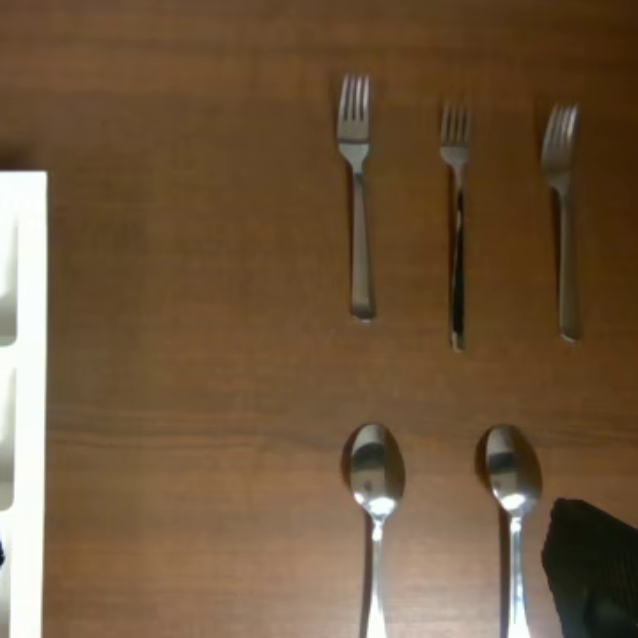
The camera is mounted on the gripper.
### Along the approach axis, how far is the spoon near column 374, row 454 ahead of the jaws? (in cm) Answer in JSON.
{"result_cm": 27.1}

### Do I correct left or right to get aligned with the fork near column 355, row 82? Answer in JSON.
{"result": "right"}

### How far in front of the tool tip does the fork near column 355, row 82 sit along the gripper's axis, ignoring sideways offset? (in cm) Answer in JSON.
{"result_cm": 42.9}

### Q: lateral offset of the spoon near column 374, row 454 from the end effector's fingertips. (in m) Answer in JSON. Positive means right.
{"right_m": 0.078}

